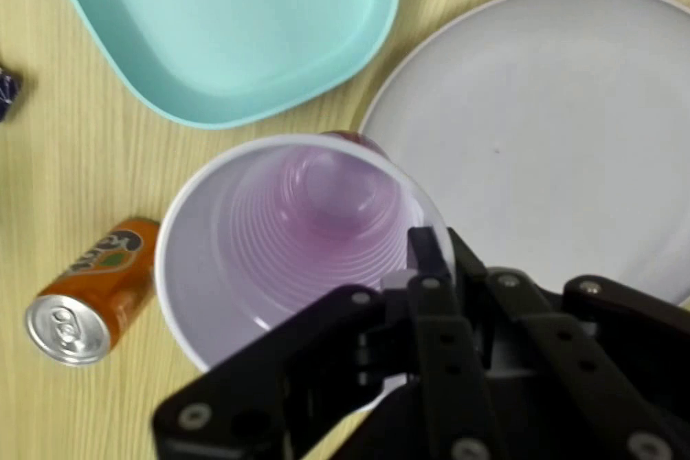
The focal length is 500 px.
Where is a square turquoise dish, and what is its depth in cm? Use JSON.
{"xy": [231, 40], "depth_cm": 33.1}
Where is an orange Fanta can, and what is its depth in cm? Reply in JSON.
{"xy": [99, 289], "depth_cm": 31.1}
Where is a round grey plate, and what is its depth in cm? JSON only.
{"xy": [568, 137], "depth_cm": 32.9}
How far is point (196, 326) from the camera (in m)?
0.175
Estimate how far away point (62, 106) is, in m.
0.361
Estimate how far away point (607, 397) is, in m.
0.082
